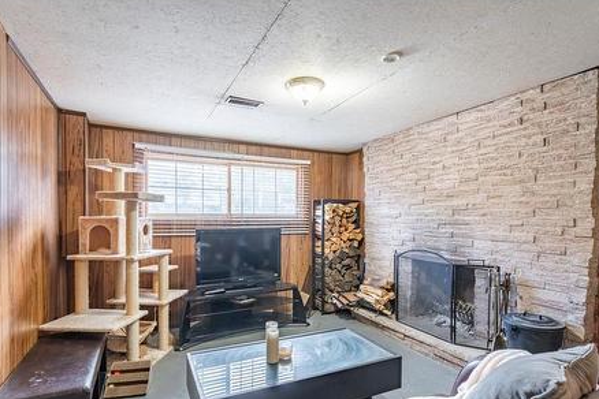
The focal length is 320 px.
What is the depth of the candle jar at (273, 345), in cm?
190.2
